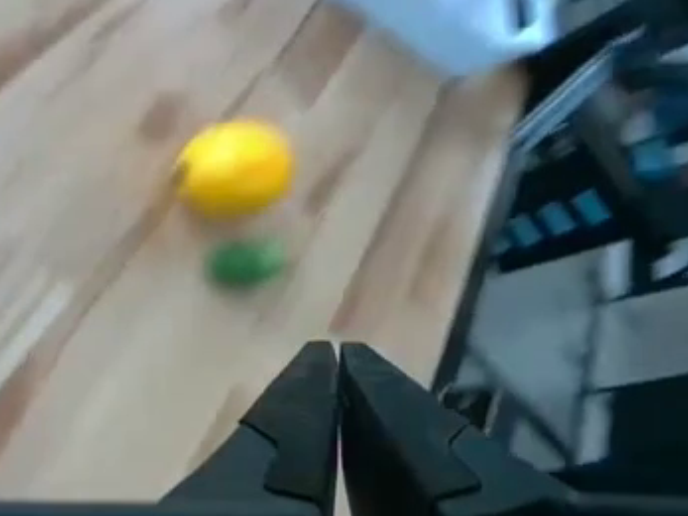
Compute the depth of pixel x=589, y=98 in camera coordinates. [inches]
25.4 in
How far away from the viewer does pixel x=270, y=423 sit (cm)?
7.2 cm
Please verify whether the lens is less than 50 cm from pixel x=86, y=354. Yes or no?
yes
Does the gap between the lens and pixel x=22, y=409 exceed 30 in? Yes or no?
no
